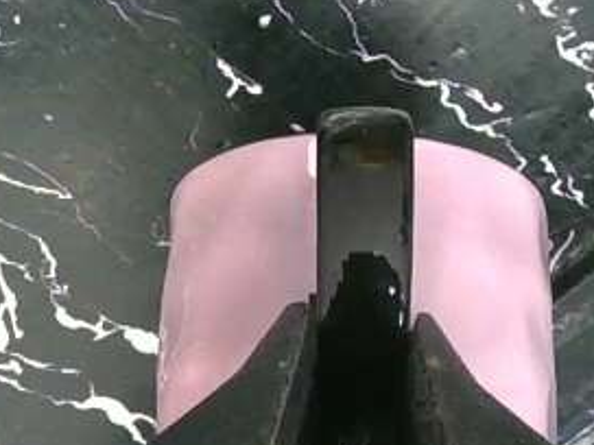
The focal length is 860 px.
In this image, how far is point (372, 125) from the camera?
5.15 inches

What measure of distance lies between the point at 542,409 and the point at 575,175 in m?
0.13

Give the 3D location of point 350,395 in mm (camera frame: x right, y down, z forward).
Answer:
(8, 26, 128)

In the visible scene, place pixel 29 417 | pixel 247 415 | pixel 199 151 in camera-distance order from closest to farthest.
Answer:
pixel 247 415, pixel 199 151, pixel 29 417

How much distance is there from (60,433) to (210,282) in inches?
6.74

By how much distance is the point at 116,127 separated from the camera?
0.833 ft

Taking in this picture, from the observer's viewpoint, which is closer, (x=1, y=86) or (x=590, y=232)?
(x=1, y=86)

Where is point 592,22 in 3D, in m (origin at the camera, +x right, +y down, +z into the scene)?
(0.089, -0.060, 0.249)

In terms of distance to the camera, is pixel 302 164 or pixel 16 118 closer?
pixel 302 164

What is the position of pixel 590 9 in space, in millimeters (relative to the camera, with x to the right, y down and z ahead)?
(87, -63, 246)

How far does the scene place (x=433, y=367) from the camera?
4.19 inches

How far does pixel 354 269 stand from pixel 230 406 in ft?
0.13

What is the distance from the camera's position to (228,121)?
256mm

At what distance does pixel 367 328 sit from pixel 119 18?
0.468ft

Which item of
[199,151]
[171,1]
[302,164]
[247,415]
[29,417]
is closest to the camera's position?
[247,415]

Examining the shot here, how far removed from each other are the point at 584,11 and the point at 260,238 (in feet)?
0.45

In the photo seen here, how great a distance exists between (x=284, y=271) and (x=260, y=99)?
0.10m

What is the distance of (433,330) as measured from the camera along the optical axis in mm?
121

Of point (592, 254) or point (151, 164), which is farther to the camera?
point (592, 254)

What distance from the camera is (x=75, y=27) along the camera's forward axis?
0.24m

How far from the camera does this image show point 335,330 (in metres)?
0.13

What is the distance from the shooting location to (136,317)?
0.959 feet

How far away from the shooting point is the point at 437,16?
244 mm
